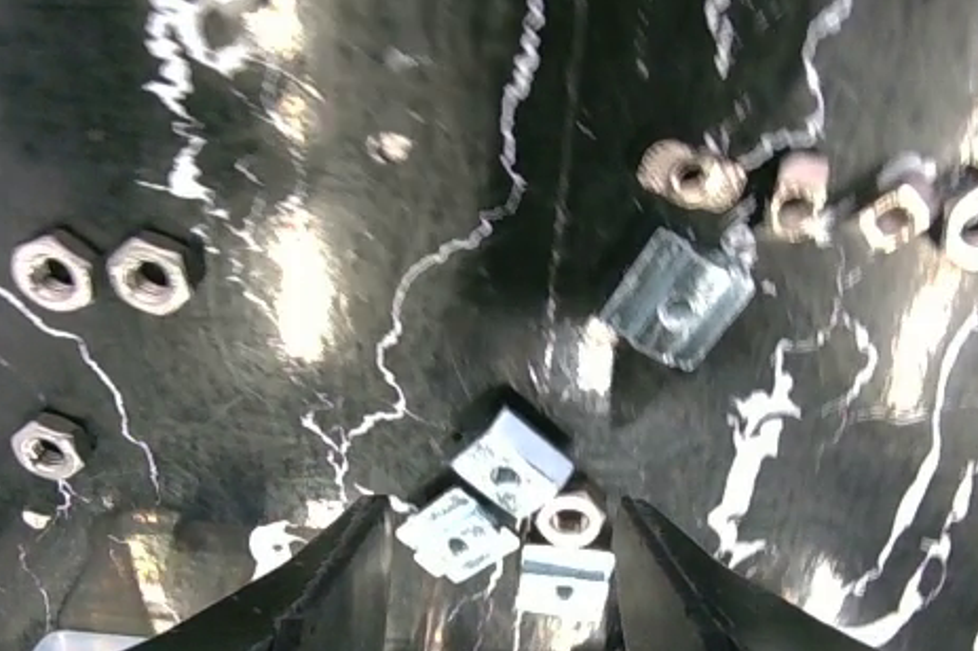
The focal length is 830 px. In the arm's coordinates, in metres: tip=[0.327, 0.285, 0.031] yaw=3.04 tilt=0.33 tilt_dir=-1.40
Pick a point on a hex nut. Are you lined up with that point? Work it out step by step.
Hex nut: pixel (53, 265)
Going straight down, the gripper lands at: (509, 470)
Gap right in the image ~ -0.083 m
Gap up in the image ~ 0.039 m
Image right, in the arm's axes = (cos(yaw), sin(yaw)) = (cos(3.04), sin(3.04)) = (-0.995, 0.101)
Image up, in the arm's axes = (-sin(yaw), cos(yaw)) = (-0.101, -0.995)
Move = gap right * image right + gap up * image up = -0.083 * (-0.995, 0.101) + 0.039 * (-0.101, -0.995) = (0.079, -0.047) m
Goal = tip + move = (0.327, 0.285) + (0.079, -0.047) = (0.406, 0.238) m
Length of the move = sqrt(0.079**2 + (-0.047)**2) = 0.092 m
Lined up (within 0.02 m)? 0.092 >= 0.02, so no
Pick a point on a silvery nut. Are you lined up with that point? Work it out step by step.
Silvery nut: pixel (53, 444)
Going straight down, the gripper lands at: (509, 470)
Gap right in the image ~ -0.097 m
Gap up in the image ~ -0.003 m
Image right, in the arm's axes = (cos(yaw), sin(yaw)) = (cos(3.04), sin(3.04)) = (-0.995, 0.101)
Image up, in the arm's axes = (-sin(yaw), cos(yaw)) = (-0.101, -0.995)
Move = gap right * image right + gap up * image up = -0.097 * (-0.995, 0.101) + (-0.003) * (-0.101, -0.995) = (0.097, -0.007) m
Goal = tip + move = (0.327, 0.285) + (0.097, -0.007) = (0.424, 0.278) m
Length of the move = sqrt(0.097**2 + (-0.007)**2) = 0.097 m
Lined up (within 0.02 m)? 0.097 >= 0.02, so no
